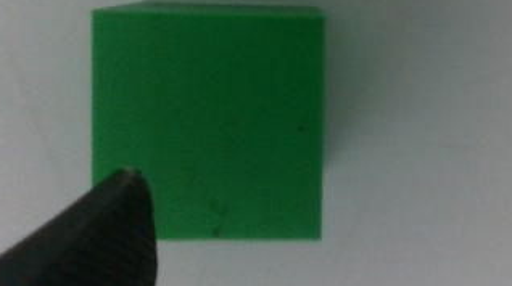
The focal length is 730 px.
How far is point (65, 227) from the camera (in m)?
0.096
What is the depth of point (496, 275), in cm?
21.5
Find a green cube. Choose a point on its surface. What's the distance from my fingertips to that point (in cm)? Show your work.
Where the fingertips would meet: at (369, 238), depth ≈ 11.9 cm
Green cube: at (208, 69), depth ≈ 15.5 cm
Forward = object depth - fingertip depth = 15.5 - 11.9 = 3.6 cm
Right of the fingertips ≈ -3.2 cm
Down from the fingertips ≈ -2.6 cm
Straight-line distance = √(forward² + right² + down²) = √(3.6² + (-3.2)² + (-2.6)²) = 5.5 cm
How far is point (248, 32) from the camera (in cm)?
15.6
